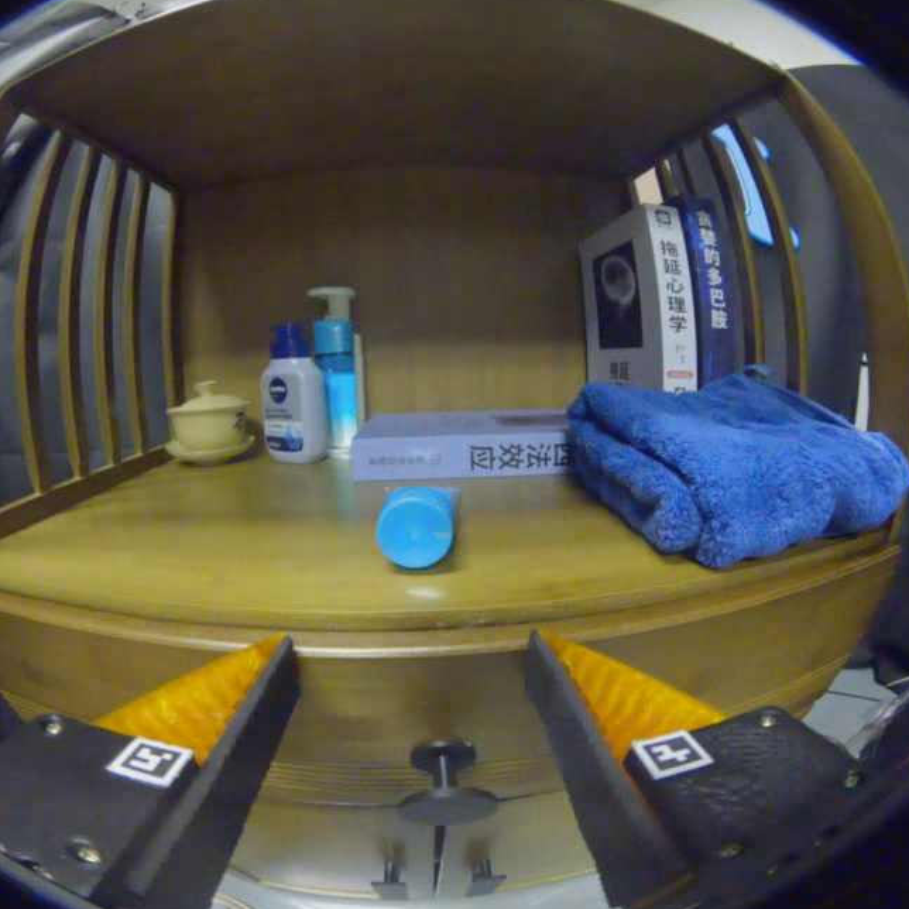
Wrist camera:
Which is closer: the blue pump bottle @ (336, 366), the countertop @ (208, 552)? the countertop
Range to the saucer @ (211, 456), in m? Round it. around 0.39 meters
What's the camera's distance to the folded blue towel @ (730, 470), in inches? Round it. around 6 inches
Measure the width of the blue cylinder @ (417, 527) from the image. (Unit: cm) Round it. around 3 centimeters
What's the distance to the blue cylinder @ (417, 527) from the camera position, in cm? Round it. around 18 centimeters
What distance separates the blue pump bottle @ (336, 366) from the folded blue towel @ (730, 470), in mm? around 334 millimeters
